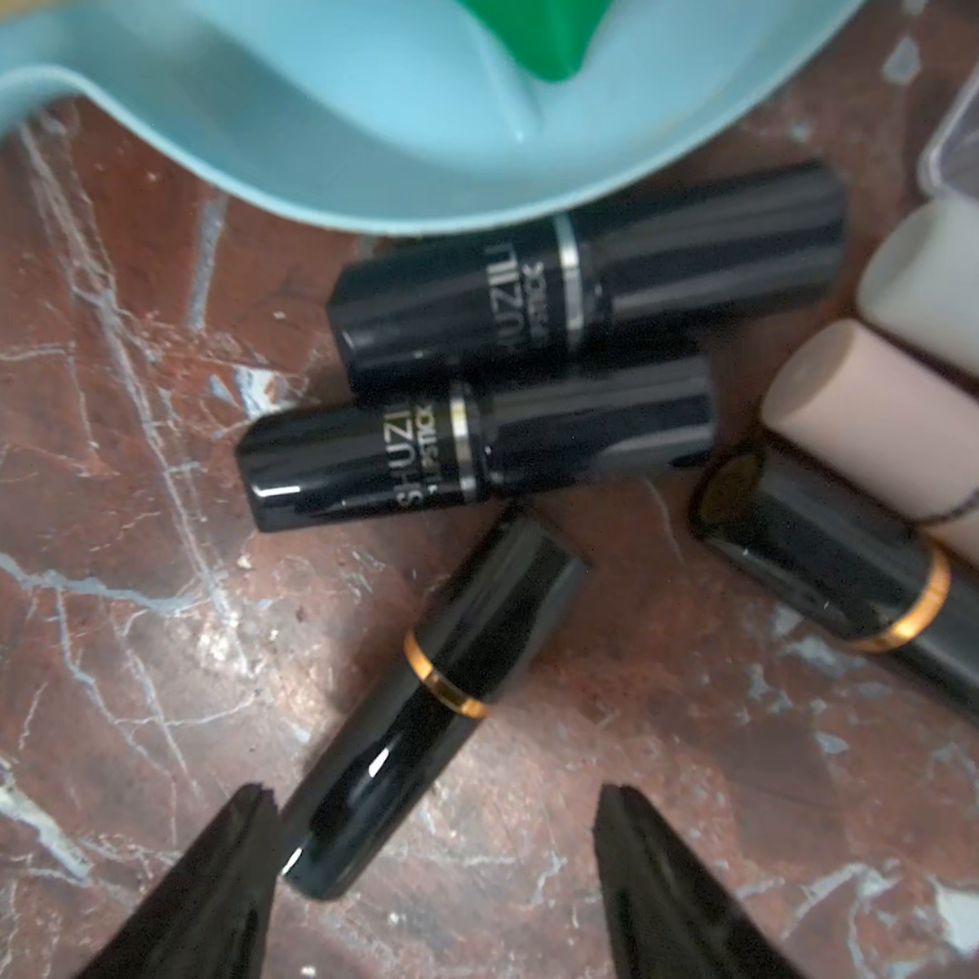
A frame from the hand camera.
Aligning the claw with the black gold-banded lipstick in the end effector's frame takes 0.1 cm left and 1.6 cm up.
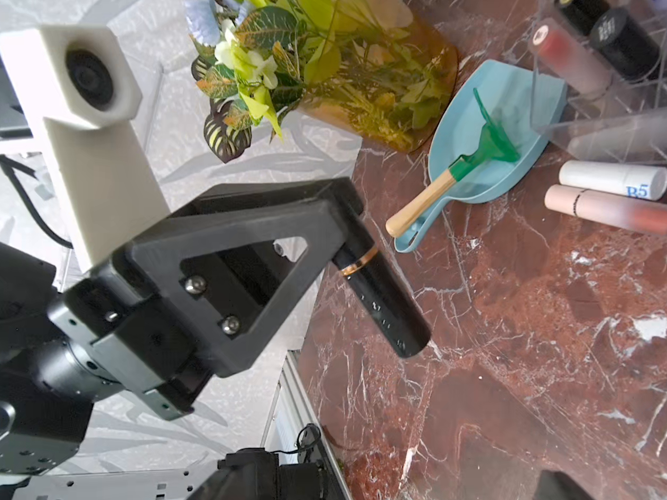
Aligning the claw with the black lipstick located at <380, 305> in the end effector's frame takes 0.3 cm left and 1.1 cm up.
